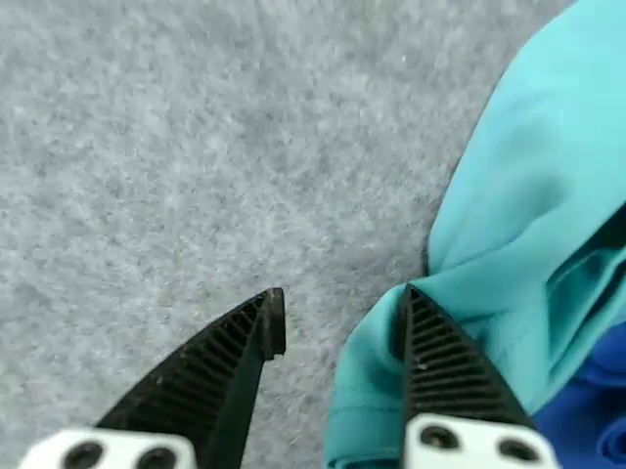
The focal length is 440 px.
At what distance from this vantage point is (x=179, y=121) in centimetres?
17.8

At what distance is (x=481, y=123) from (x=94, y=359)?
191mm

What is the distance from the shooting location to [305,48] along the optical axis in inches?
6.67

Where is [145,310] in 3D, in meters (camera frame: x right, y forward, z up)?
(-0.068, 0.194, -0.036)

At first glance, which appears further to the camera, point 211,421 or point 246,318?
point 246,318

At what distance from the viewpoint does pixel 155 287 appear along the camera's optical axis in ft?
0.631

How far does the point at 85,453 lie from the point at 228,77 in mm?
139

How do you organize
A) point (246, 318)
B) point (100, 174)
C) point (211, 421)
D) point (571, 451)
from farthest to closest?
1. point (100, 174)
2. point (571, 451)
3. point (246, 318)
4. point (211, 421)

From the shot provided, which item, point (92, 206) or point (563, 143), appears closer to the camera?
point (563, 143)

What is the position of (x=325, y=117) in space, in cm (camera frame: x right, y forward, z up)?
(0.9, 17.4, 4.3)

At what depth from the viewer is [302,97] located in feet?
0.567

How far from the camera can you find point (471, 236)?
14.8 cm

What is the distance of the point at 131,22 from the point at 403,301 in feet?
0.474

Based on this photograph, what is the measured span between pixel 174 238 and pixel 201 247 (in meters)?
0.012

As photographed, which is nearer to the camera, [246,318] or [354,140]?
[246,318]

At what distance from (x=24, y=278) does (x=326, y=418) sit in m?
0.146

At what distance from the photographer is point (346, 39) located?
0.551 feet

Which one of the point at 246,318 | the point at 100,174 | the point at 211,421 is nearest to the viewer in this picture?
the point at 211,421

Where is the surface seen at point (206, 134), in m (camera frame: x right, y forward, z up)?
(-0.038, 0.178, 0.038)

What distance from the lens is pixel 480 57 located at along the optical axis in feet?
0.545

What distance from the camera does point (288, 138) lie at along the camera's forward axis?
176 millimetres

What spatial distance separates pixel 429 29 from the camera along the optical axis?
16.5cm

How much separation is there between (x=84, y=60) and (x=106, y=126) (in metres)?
0.026
